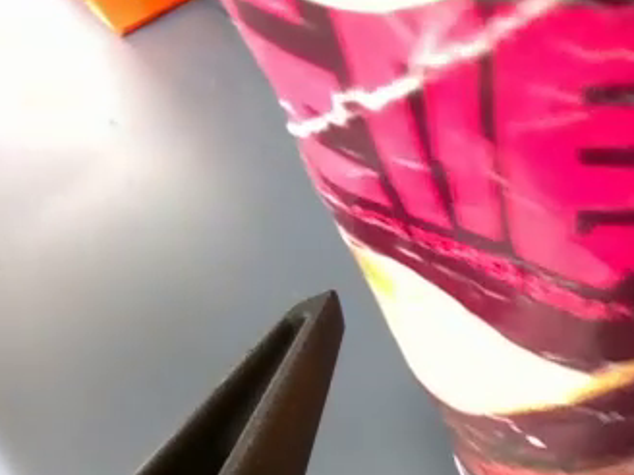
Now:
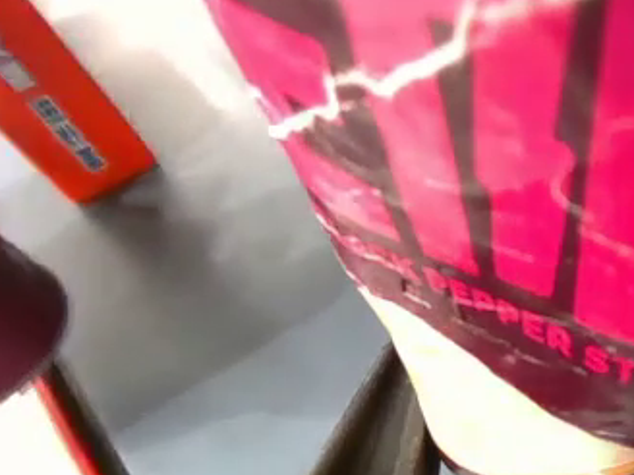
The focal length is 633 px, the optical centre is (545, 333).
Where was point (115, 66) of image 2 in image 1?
out of view
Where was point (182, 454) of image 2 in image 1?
out of view
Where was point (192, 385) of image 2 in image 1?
out of view
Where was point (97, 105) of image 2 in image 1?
out of view
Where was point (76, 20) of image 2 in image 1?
out of view
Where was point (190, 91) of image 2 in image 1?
out of view
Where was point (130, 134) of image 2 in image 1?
out of view
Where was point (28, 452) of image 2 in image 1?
out of view
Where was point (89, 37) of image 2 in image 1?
out of view
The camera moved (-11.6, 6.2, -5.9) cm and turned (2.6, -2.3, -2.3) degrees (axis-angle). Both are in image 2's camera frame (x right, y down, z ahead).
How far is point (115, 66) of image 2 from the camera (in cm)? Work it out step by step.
In image 1: out of view, so can't triangulate
Estimated depth: about 35.0 cm
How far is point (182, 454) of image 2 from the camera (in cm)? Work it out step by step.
In image 1: out of view, so can't triangulate
Estimated depth: about 21.4 cm
